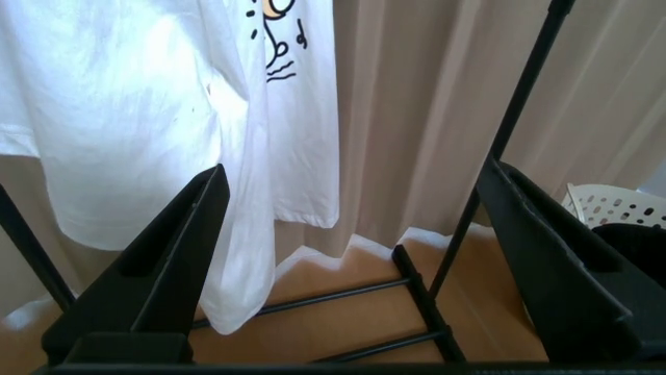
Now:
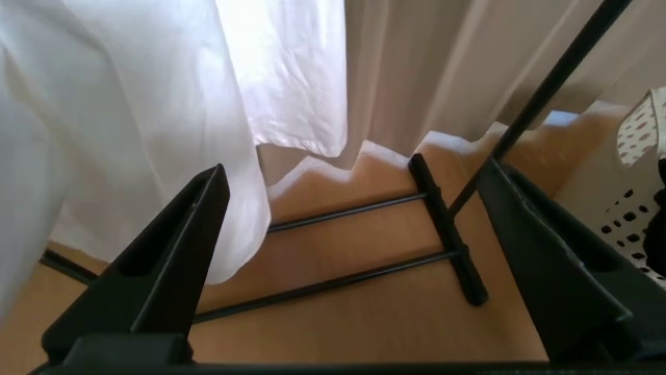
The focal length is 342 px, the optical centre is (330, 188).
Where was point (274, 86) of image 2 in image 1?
[285, 170]
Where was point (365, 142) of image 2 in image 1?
[353, 235]
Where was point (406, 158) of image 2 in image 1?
[389, 250]
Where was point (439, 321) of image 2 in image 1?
out of view
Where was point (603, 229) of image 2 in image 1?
hidden
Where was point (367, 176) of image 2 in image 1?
[355, 265]
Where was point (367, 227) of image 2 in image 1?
[357, 310]
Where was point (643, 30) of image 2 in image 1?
[562, 148]
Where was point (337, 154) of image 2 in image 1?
[331, 225]
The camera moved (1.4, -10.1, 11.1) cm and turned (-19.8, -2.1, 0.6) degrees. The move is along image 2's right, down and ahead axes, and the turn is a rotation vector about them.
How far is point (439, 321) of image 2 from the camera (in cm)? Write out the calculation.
Match in image 1: out of view, so can't triangulate
Depth by eye ≈ 73.9 cm
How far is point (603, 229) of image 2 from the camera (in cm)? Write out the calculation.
Match in image 1: hidden, so can't triangulate
Depth by eye ≈ 68.2 cm
